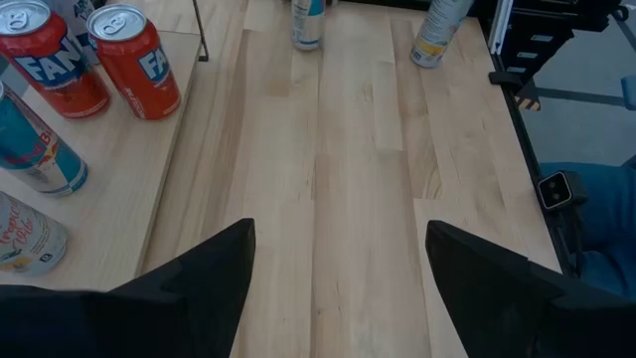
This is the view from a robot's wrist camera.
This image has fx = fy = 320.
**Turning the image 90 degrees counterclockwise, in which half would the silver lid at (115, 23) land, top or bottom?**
Bottom.

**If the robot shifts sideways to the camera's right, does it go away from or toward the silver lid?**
Away from.

